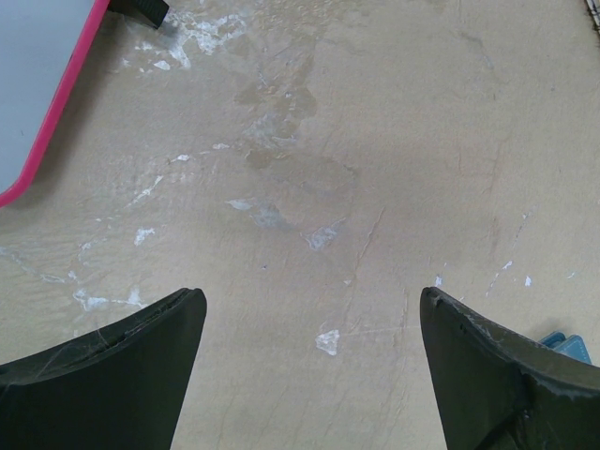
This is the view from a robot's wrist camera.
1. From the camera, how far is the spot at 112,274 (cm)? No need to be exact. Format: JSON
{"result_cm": 24}
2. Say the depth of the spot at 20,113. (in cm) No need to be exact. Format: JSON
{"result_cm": 20}
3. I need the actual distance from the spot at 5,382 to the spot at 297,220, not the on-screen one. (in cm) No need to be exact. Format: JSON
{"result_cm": 20}
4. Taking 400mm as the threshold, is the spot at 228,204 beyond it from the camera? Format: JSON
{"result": false}
